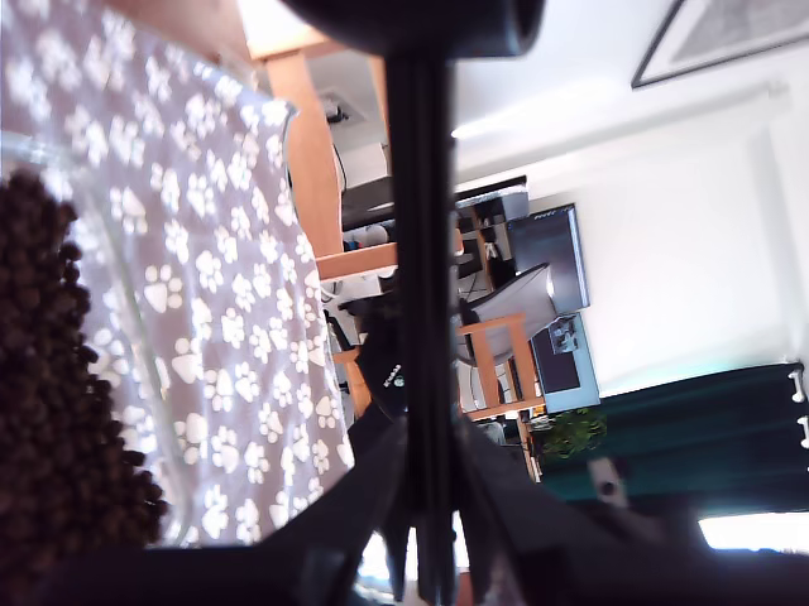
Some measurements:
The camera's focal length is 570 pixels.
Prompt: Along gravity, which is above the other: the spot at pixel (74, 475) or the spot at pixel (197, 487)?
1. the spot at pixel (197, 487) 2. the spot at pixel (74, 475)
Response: 2.

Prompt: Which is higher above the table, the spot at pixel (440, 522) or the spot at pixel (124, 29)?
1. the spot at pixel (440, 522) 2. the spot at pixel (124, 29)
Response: 1.

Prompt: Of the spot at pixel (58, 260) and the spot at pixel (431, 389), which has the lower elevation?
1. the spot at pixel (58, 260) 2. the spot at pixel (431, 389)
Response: 1.

